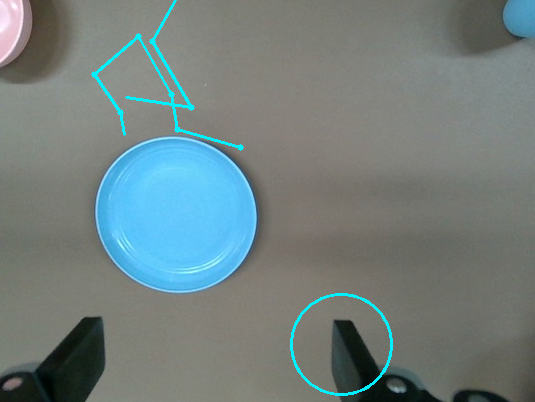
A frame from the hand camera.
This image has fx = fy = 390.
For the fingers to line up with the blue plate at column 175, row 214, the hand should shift 0.078 meters left.
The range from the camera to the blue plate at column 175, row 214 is 0.500 meters.
